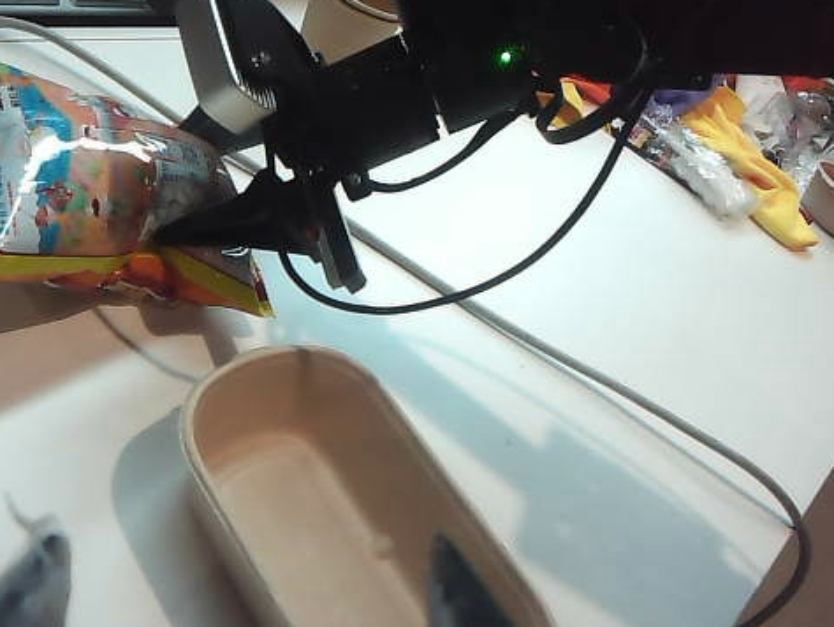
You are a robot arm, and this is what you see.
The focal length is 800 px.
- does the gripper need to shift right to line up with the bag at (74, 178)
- no
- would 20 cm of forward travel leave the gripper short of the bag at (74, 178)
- yes
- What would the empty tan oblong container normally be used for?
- It is normally used for holding things, such as food or small items.
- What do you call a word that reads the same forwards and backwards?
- A palindrome
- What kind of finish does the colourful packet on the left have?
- Shiny and crinkled, with a multicoloured print
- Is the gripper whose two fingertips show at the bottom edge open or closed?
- It's open.
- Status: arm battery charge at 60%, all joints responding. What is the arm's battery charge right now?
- The arm's battery charge is at 60%.
